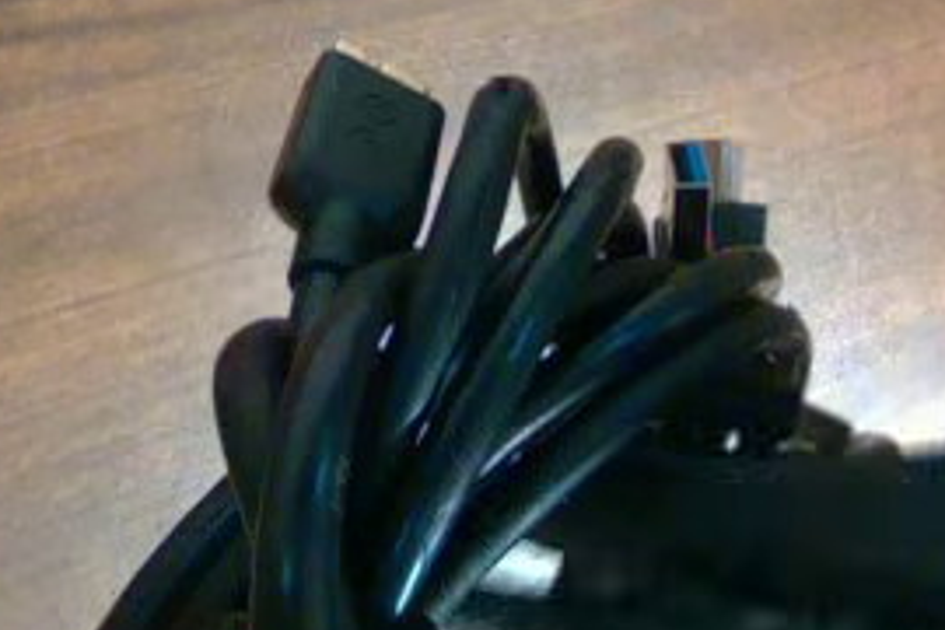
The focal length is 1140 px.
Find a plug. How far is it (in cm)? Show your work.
Location: (351, 183)
Opposite edges: (278, 158), (424, 206)
Apparent size = √((424 - 278)² + (206 - 158)²) = 154 px
Physical size ≈ 1.5 cm
Distance = focal length × physical size / apparent size = 1140 × 1.5 / 154 = 11.1 cm
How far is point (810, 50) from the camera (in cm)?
44.0
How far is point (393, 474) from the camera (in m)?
0.096
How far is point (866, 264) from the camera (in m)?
0.466
